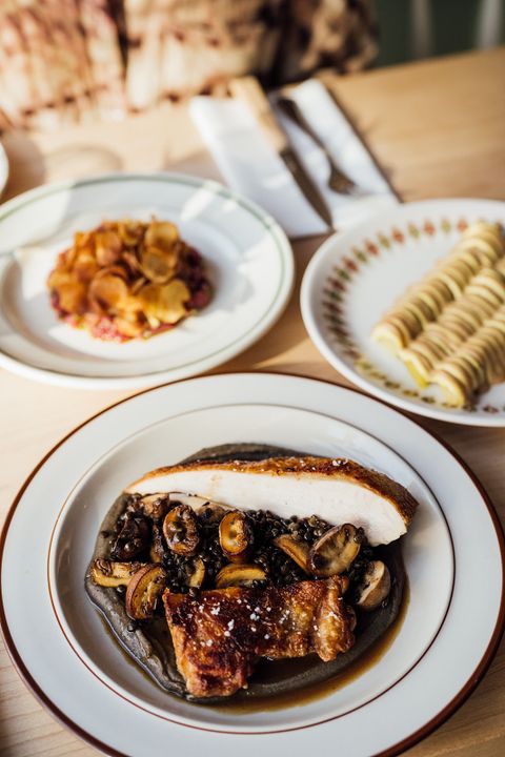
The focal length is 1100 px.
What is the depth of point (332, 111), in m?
0.93
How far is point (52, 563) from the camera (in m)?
0.61
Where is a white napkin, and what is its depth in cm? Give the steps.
Position in the image: (274, 174)
Opposite edges: (189, 110), (394, 203)
Size in the image = √((394 - 189)² + (203 - 110)²) = 225 px
Physical size ≈ 18.2 cm
Depth = focal length × physical size / size in the image = 1100 × 18.2 / 225 = 89.0 cm
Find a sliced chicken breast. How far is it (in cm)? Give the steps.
Position in the image: (295, 491)
Opposite edges: (128, 487), (415, 506)
Size in the image = √((415 - 128)² + (506 - 487)²) = 288 px
Physical size ≈ 16.6 cm
Depth = focal length × physical size / size in the image = 1100 × 16.6 / 288 = 63.4 cm
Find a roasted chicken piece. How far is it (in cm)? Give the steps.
Position in the image: (254, 631)
Opposite edges: (174, 646), (348, 612)
Size in the image = √((348 - 174)² + (646 - 612)²) = 177 px
Physical size ≈ 9.4 cm
Depth = focal length × physical size / size in the image = 1100 × 9.4 / 177 = 58.4 cm
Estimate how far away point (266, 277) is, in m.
0.78
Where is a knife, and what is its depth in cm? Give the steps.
Position in the image: (279, 141)
Opposite edges: (240, 78), (331, 227)
Size in the image = √((331 - 240)² + (227 - 78)²) = 175 px
Physical size ≈ 14.3 cm
Depth = focal length × physical size / size in the image = 1100 × 14.3 / 175 = 89.9 cm
